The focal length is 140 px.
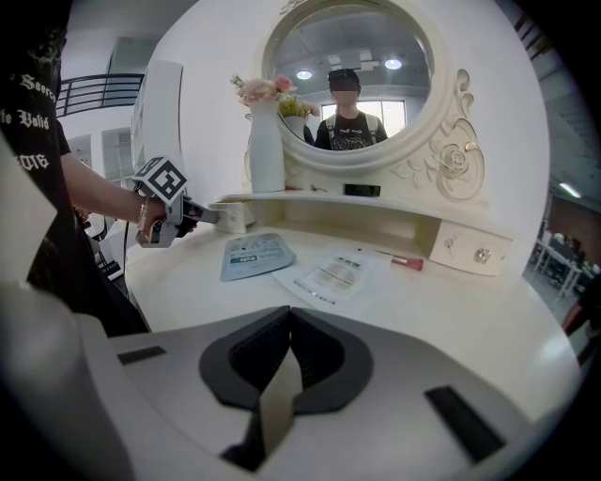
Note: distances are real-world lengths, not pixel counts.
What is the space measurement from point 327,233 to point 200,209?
283mm

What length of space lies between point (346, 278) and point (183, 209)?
31.3 cm

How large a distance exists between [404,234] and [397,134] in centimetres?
22.0

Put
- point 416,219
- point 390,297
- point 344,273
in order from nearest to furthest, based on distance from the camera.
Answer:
point 390,297 → point 344,273 → point 416,219

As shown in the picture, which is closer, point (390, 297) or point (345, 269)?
point (390, 297)

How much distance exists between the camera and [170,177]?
0.186 metres

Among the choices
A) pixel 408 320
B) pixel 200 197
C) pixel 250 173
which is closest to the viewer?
pixel 408 320

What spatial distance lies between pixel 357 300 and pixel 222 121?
28.31 inches

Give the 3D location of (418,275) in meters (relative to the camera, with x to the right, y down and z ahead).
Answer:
(0.175, 0.051, 0.164)

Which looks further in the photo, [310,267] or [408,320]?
[310,267]

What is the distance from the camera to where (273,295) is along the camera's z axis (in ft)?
0.507

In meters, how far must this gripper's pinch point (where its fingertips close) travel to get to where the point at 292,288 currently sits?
0.054

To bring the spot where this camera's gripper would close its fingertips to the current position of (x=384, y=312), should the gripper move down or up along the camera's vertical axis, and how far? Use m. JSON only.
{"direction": "down", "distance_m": 0.021}

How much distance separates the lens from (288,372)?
85mm

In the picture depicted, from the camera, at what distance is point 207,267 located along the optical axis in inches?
8.20

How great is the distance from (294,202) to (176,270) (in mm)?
329

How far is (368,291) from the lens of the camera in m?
0.149

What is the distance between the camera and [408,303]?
0.127 metres

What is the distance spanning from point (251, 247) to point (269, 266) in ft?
0.235

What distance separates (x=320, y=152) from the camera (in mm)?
304

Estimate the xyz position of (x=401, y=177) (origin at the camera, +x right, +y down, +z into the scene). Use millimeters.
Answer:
(228, -138, 252)

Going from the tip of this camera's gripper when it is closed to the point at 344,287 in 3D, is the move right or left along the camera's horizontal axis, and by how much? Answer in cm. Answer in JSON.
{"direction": "right", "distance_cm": 6.3}

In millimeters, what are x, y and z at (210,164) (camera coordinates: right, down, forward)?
(-406, -358, 564)

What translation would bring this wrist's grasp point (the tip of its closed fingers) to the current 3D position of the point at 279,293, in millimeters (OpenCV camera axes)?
(-13, 8, 51)

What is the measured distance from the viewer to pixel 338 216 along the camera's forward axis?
353 millimetres

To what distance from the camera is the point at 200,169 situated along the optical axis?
2.068ft

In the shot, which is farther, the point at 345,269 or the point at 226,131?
the point at 226,131
